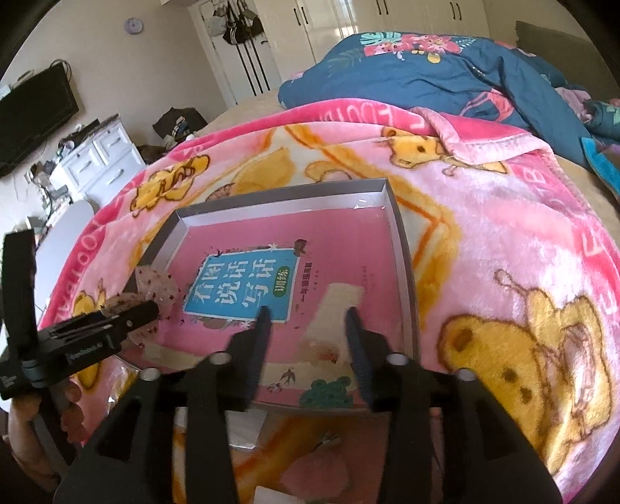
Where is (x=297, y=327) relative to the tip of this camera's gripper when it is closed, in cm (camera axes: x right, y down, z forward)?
(-1.0, 2.3, 6.1)

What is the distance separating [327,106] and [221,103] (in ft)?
10.263

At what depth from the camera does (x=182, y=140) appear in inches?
59.18

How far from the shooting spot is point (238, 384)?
0.066 meters

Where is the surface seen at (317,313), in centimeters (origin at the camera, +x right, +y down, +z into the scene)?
(0.8, 4.9, 19.5)

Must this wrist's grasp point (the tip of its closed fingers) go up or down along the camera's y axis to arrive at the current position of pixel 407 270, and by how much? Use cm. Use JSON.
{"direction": "up", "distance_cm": 2.5}

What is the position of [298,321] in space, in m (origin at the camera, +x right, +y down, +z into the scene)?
(-0.008, 0.056, 0.194)

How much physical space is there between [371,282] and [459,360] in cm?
10.3

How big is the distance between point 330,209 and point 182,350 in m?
0.227

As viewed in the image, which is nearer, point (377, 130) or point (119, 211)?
point (377, 130)

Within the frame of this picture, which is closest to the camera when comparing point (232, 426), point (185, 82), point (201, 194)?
point (232, 426)

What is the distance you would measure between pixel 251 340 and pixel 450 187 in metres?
0.285

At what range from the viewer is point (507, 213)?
0.196 meters

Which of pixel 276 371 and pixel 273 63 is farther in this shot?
pixel 273 63

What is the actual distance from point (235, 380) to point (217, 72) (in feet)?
11.860

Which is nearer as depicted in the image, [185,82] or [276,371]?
[276,371]

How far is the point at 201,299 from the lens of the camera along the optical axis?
232 mm

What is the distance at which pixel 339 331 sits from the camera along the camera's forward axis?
181 mm

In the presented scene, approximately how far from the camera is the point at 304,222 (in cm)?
27.7

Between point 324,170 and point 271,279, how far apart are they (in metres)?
0.203

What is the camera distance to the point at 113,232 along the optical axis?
1.292 ft

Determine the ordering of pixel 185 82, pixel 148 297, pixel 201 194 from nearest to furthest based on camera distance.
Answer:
pixel 148 297 < pixel 201 194 < pixel 185 82

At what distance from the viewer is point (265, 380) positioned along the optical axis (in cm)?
16.5

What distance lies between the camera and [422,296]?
0.605 feet

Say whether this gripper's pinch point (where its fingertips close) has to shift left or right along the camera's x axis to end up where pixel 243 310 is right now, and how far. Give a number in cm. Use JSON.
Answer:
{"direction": "left", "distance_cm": 6.1}

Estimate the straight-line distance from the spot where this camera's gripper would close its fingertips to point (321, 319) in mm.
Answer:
64

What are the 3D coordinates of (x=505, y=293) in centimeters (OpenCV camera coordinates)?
(17.4, 3.4, 15.4)
